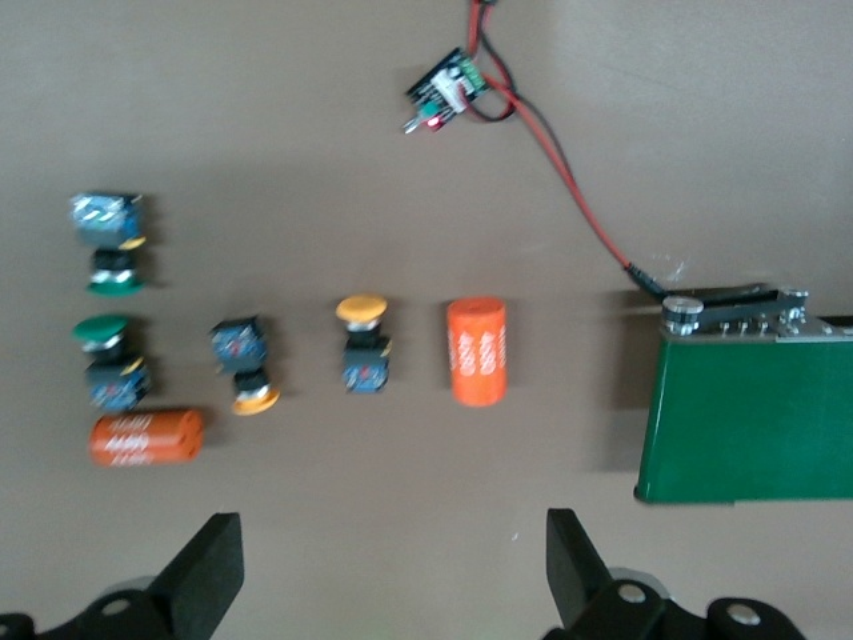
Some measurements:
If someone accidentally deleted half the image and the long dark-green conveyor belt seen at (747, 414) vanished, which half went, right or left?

right

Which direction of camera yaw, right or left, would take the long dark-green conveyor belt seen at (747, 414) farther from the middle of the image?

left

